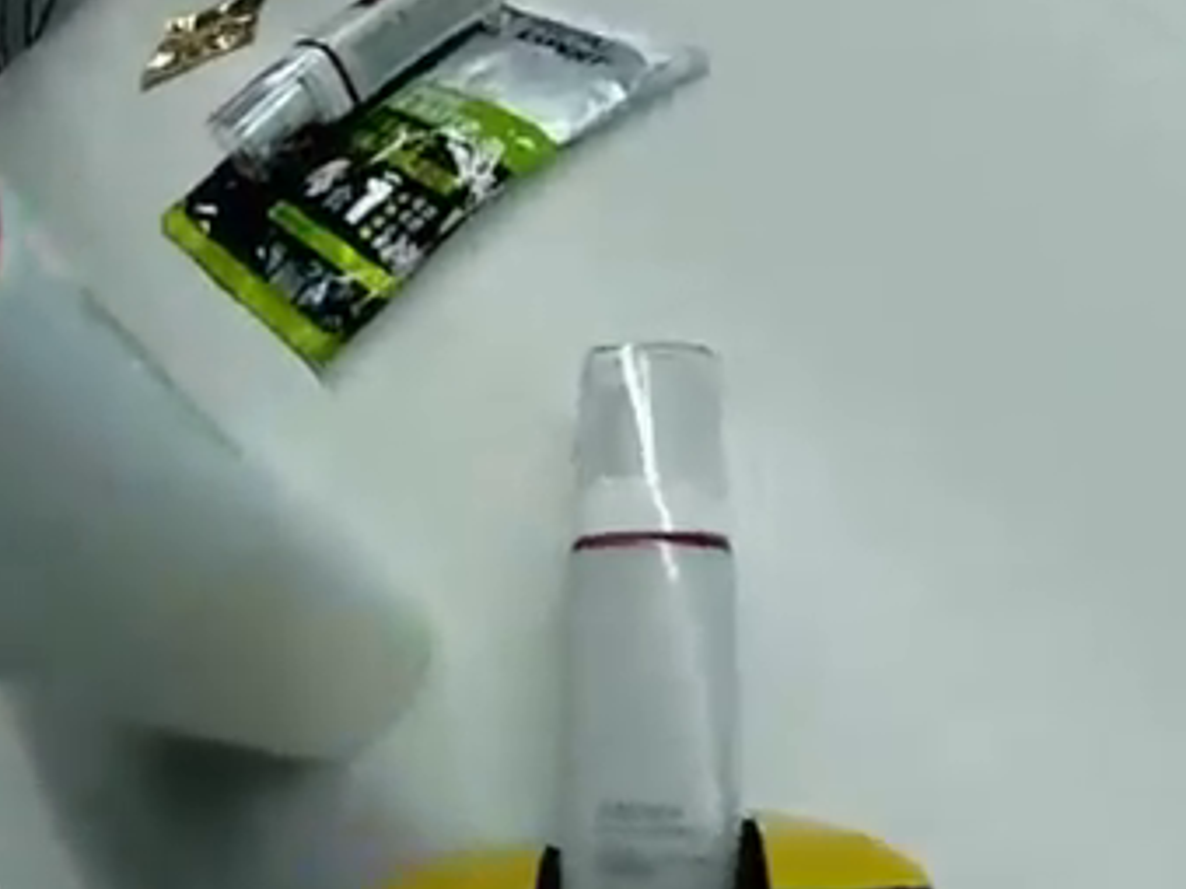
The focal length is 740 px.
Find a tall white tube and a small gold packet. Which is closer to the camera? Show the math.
Tall white tube: pixel (648, 813), depth ≈ 10.3 cm
Small gold packet: pixel (215, 33), depth ≈ 25.2 cm
Depths: 10.3 < 25.2
Closer to the camera: tall white tube
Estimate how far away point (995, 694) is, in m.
0.134
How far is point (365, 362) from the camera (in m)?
0.169
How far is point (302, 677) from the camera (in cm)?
10.5
